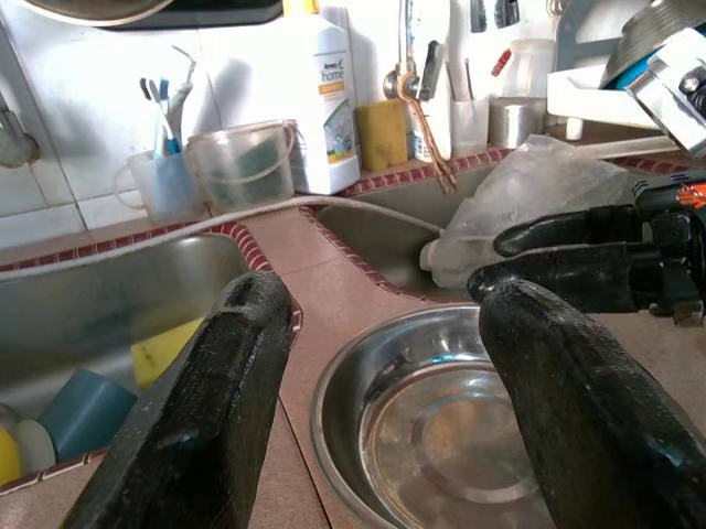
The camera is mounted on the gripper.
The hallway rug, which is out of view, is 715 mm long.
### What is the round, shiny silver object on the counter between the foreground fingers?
A metal bowl

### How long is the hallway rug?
715 mm

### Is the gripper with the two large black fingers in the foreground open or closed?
The gripper is open, with its two fingers spread apart.

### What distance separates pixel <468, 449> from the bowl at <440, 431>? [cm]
1.5

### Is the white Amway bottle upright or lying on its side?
Upright

